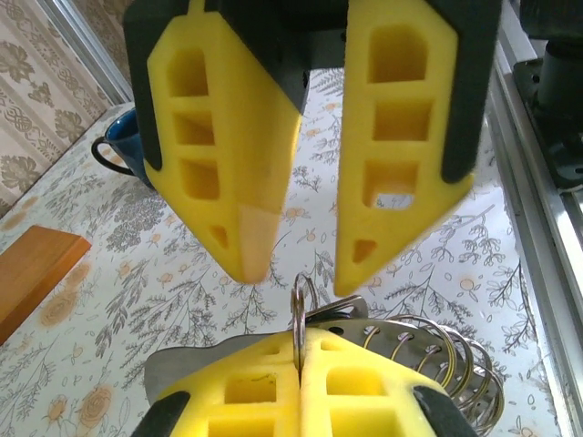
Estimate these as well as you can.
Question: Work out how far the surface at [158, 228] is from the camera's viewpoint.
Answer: 0.412 metres.

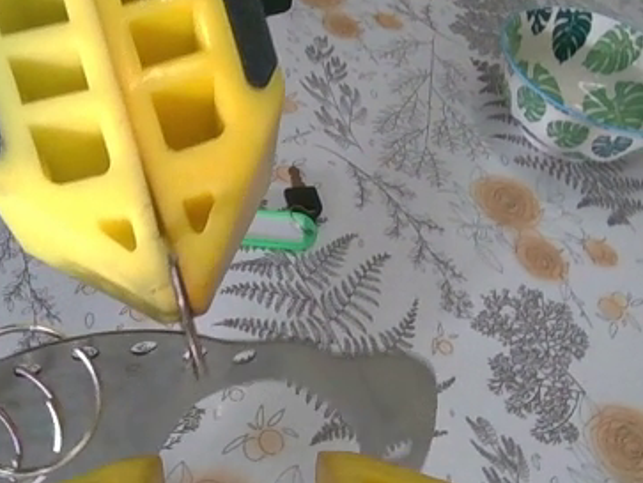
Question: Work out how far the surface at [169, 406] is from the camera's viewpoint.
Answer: 0.282 metres.

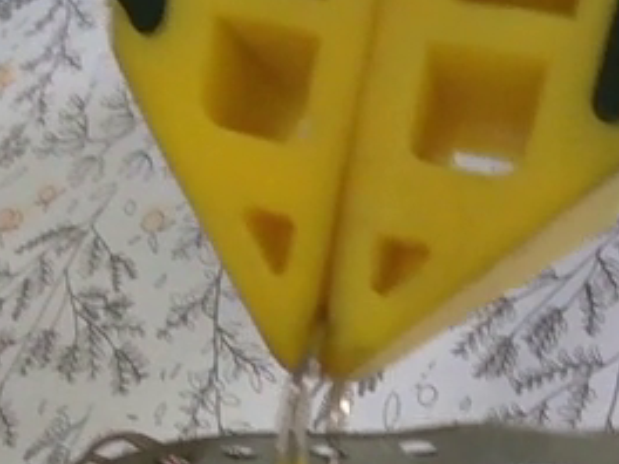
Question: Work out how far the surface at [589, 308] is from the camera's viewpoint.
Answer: 0.266 metres.

